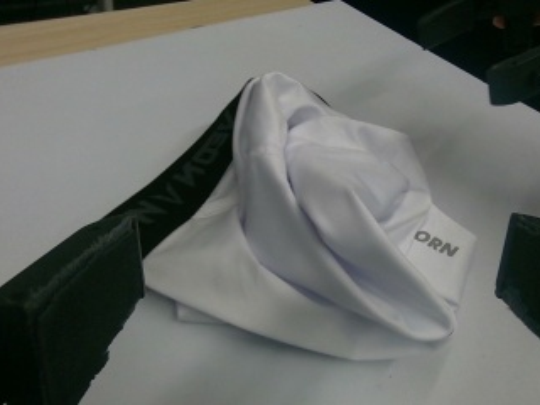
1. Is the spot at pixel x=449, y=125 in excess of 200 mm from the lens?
yes
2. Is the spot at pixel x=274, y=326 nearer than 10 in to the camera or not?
yes
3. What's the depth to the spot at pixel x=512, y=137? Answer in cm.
It's about 39.2 cm away.
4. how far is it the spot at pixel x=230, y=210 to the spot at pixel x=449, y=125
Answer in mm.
About 285 mm.
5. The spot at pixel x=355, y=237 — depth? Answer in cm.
Roughly 15.4 cm from the viewpoint.
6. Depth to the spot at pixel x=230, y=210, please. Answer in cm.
It's roughly 21.0 cm from the lens.
